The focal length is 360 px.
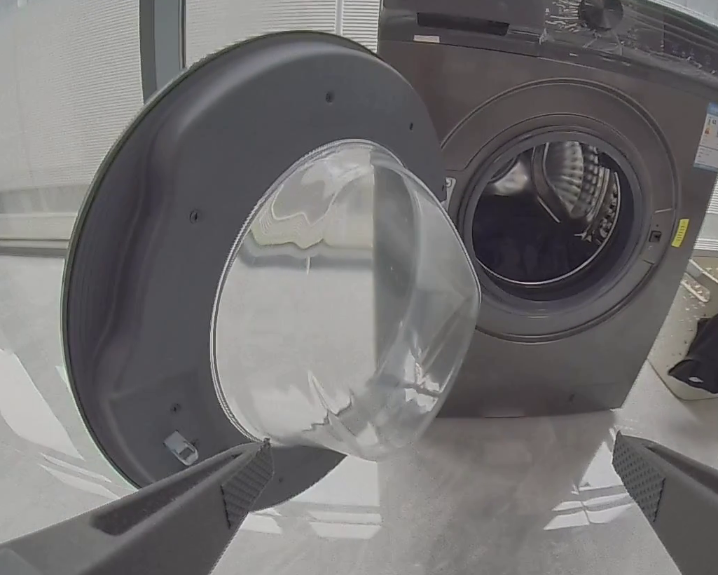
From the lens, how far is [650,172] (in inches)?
17.29

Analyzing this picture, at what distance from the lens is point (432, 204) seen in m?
0.345

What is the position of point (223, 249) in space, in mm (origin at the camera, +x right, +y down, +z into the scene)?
(-84, -23, 222)

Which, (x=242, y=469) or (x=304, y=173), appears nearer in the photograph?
(x=242, y=469)

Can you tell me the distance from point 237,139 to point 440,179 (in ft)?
0.987

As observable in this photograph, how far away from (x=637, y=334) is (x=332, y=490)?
2.191 feet

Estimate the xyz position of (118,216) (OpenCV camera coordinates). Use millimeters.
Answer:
(-129, -35, 178)

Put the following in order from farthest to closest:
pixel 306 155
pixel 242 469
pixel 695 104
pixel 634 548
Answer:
pixel 634 548
pixel 695 104
pixel 306 155
pixel 242 469

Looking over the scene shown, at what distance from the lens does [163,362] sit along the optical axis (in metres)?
0.208

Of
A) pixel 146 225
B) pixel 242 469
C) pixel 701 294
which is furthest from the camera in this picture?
pixel 701 294

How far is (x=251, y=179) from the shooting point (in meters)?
0.221

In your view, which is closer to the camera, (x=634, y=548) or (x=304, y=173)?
(x=304, y=173)

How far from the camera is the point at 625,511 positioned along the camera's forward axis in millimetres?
513

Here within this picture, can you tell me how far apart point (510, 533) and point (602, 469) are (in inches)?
10.04

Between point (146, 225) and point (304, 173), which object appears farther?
point (304, 173)

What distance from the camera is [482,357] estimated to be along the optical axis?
0.657 m

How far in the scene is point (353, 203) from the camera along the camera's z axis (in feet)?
0.916

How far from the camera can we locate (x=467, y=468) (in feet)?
2.165

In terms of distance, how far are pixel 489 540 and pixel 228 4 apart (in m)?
1.608

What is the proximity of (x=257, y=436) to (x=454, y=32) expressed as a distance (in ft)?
1.631

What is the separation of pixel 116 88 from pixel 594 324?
1.626 metres

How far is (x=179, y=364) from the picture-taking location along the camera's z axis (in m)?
0.219

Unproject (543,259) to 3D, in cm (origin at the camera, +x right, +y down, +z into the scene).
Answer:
(37.3, -5.4, 67.4)
